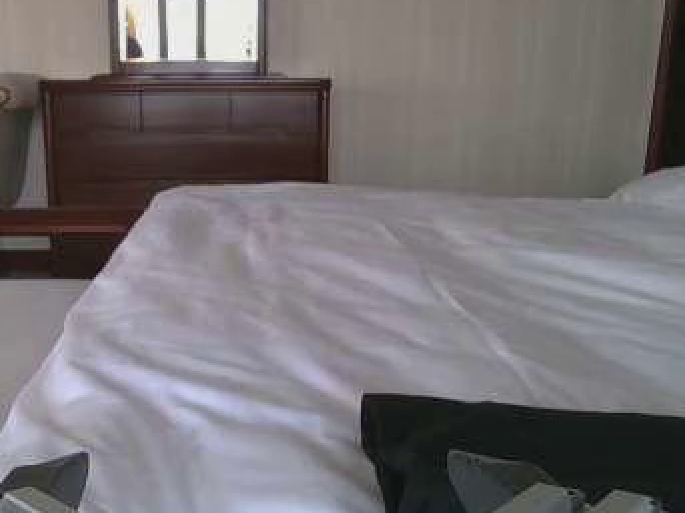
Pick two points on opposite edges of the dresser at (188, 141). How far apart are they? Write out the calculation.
True span ≈ 114.2 cm
Edge pixels: (45, 141), (327, 141)
Apparent span = 327 − 45 = 282 px
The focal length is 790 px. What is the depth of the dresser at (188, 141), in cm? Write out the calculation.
Distance from the camera = focal length × true span / apparent span = 790 × 114.2 / 282 = 319.9 cm
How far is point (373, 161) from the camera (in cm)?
369.2
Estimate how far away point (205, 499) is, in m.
0.466
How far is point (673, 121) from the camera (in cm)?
355.0
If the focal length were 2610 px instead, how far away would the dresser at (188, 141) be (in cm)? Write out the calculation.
Distance from the camera = focal length × true span / apparent span = 2610 × 114.2 / 282 = 1057.0 cm
